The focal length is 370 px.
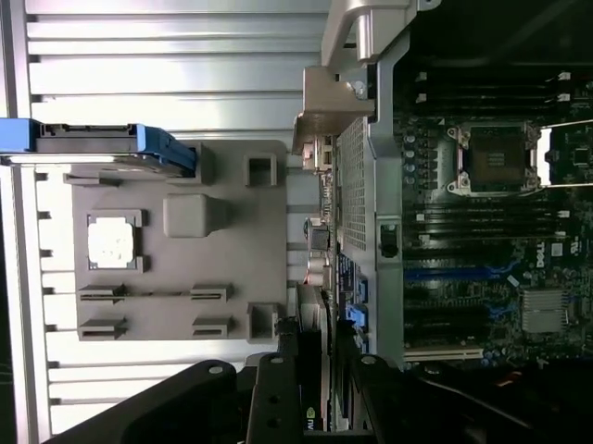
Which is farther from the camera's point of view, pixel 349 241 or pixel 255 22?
pixel 255 22

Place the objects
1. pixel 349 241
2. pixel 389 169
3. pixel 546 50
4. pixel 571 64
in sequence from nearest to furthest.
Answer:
pixel 389 169 → pixel 349 241 → pixel 546 50 → pixel 571 64

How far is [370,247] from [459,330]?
21.3cm

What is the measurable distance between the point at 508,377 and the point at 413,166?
0.741 feet

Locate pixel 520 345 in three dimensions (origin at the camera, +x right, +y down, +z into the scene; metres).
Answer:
(0.237, 0.126, 0.381)

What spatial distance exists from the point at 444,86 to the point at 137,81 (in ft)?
1.024

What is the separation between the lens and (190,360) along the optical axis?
38.8cm

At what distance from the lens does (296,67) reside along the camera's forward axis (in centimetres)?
37.5

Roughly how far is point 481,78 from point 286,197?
23.0 centimetres

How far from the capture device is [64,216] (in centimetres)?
37.8

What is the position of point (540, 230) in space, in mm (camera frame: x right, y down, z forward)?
(253, 5, 373)

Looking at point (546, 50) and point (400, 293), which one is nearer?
point (400, 293)

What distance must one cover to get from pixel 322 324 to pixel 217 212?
20.5 centimetres

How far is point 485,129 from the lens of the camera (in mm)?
366

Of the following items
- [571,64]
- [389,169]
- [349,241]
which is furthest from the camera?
[571,64]

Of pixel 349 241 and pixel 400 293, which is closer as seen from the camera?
pixel 400 293

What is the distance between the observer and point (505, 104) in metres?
0.366

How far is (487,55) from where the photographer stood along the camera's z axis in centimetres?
34.3

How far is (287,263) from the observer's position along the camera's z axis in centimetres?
38.7

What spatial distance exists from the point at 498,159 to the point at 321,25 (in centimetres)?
22.7

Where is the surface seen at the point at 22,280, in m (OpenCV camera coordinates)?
(-0.288, 0.057, 0.380)

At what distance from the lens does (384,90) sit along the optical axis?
9.02 inches

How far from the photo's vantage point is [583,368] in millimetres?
377
